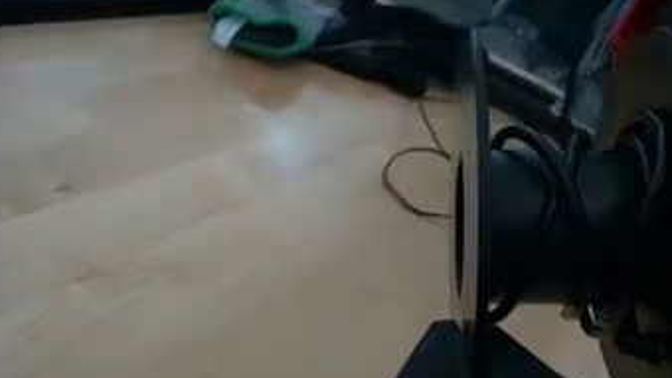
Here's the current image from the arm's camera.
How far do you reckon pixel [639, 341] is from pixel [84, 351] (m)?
roughly 0.190 m
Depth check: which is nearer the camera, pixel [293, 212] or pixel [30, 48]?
pixel [293, 212]
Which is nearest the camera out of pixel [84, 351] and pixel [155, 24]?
pixel [84, 351]
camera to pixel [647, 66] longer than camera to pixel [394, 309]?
no
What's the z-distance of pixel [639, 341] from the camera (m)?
roughly 0.102 m
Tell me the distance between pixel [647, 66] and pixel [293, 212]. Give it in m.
roughly 0.244 m
